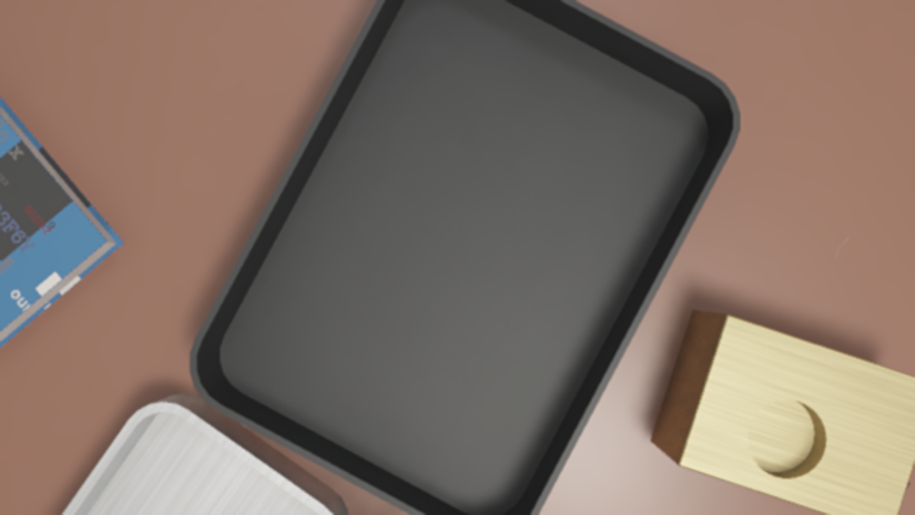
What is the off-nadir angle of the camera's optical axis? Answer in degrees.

1°.

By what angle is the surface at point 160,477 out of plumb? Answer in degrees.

90°.

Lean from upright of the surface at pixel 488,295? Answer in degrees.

90°.

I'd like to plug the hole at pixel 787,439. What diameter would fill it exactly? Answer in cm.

2.4 centimetres.

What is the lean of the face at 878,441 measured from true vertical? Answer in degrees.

90°.

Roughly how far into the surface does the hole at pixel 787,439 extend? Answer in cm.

1.1 centimetres.

